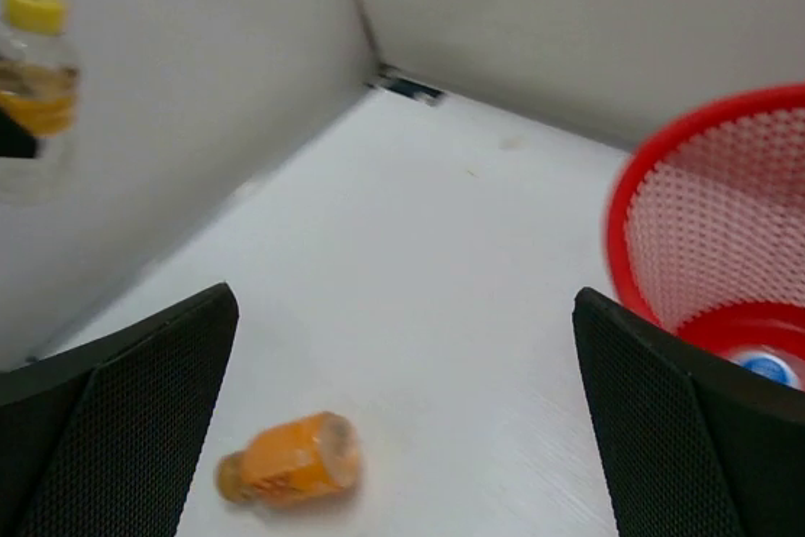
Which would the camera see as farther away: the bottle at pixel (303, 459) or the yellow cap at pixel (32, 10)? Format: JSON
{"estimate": "bottle"}

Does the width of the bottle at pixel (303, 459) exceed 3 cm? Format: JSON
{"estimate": true}

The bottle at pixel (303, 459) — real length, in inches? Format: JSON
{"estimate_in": 4.9}

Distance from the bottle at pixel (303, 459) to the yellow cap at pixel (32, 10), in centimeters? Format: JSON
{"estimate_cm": 35.5}

